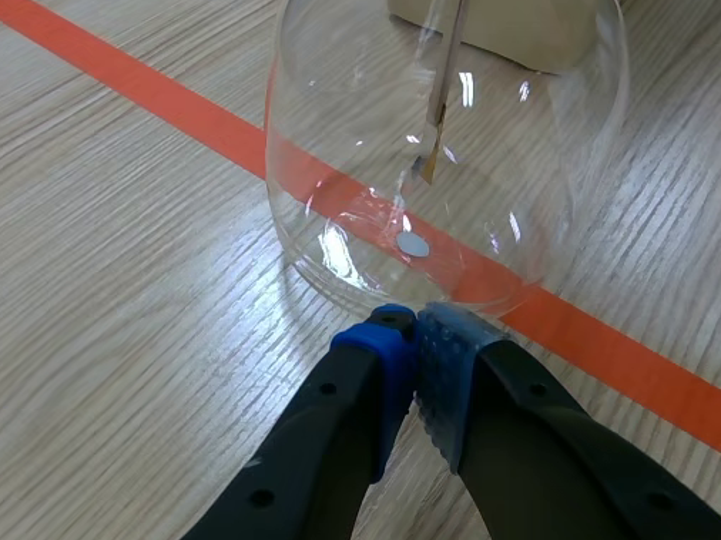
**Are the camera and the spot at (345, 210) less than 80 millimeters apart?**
no

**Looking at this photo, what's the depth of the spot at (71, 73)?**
The z-distance from the camera to the spot at (71, 73) is 239 millimeters.

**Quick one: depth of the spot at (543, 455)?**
The picture puts the spot at (543, 455) at a depth of 95 millimeters.

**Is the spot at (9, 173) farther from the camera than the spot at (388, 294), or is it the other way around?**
Of the two, the spot at (9, 173) and the spot at (388, 294), the farther is the spot at (9, 173).

